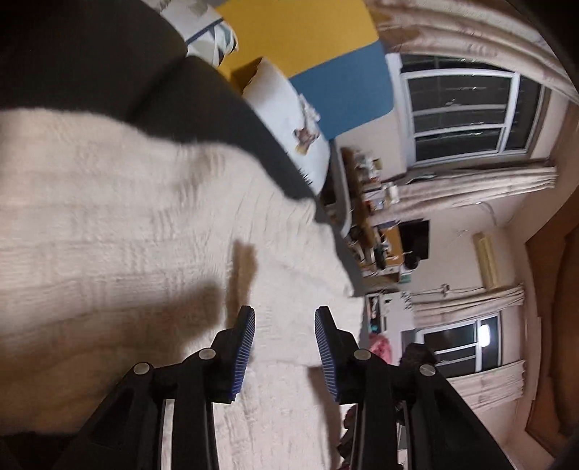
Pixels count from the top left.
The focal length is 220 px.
Of the sweater located at (108, 224) and point (376, 319), the more distant from the viewpoint is point (376, 319).
Of point (408, 266) and point (432, 185), the more distant from the viewpoint is point (408, 266).
Of point (368, 183) and point (126, 96), the more distant from the viewpoint is point (368, 183).
Of point (414, 309) and point (405, 122), the more distant from the viewpoint is point (414, 309).
Point (408, 266) and the sweater located at (108, 224) are 2.78 m apart.
The direct distance between point (368, 183) and point (414, 309) works out to 2.13 m.
From point (376, 319) to point (432, 185) it is 1.80 m.
